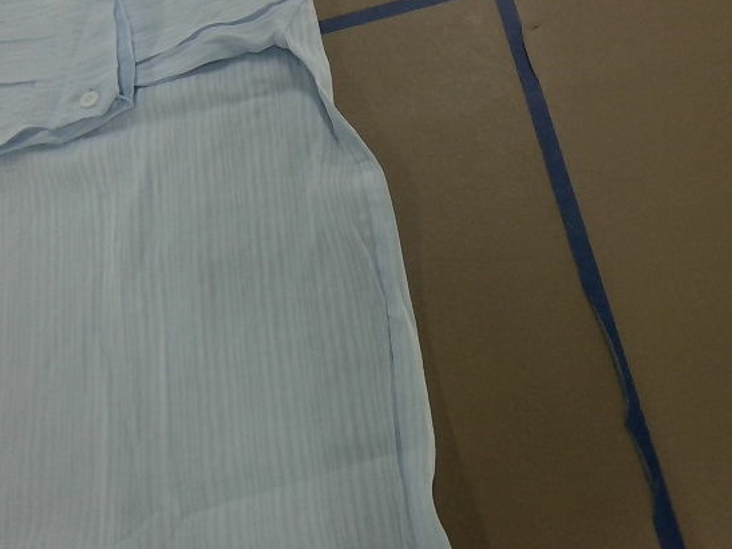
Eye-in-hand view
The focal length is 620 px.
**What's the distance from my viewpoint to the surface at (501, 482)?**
28.4 centimetres

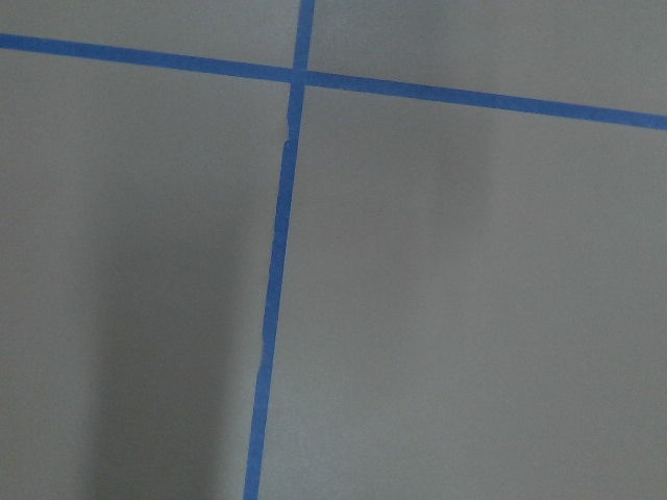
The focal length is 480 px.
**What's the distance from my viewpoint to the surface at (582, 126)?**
34.3 centimetres

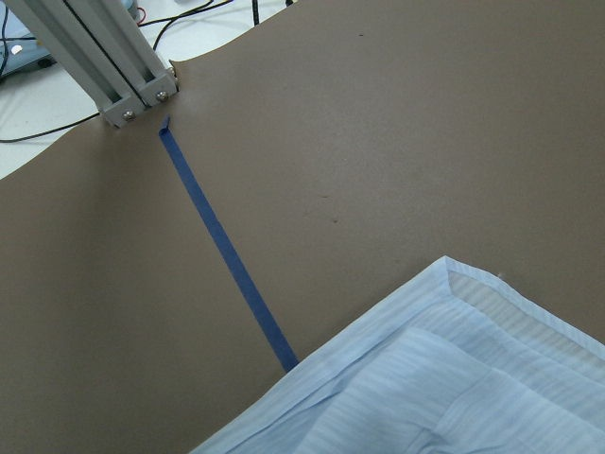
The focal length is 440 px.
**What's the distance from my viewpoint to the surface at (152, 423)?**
26.6 centimetres

